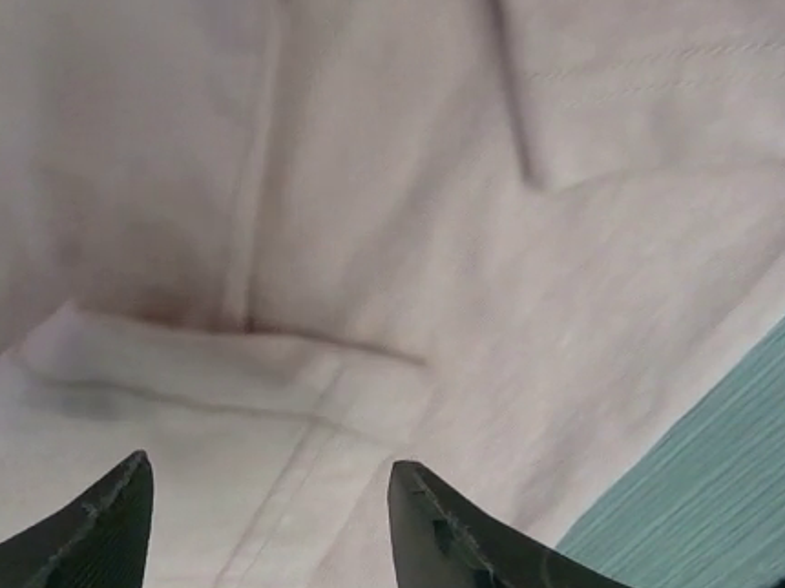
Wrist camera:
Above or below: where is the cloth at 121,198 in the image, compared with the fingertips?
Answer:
above
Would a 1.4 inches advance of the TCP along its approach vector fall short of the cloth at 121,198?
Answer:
yes
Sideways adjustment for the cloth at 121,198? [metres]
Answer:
0.035 to the left
